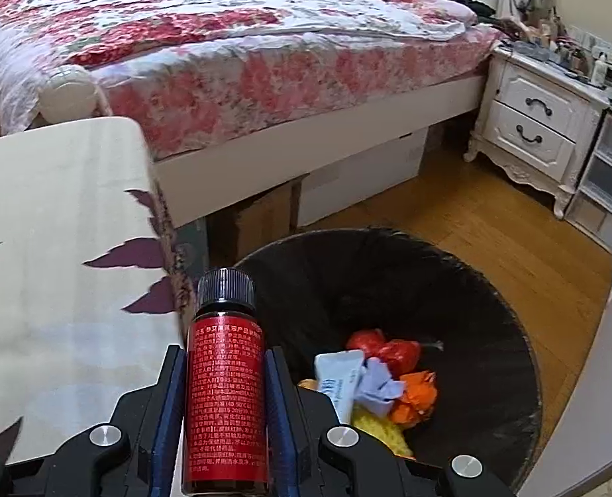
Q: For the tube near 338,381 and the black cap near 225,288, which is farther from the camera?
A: The tube.
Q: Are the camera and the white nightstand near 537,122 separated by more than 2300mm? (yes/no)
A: No.
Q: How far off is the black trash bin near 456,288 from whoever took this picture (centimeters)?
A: 36.3cm.
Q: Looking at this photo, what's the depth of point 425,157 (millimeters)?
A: 1743mm.
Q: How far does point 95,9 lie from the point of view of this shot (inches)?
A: 37.7in.
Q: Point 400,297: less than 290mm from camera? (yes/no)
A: No.
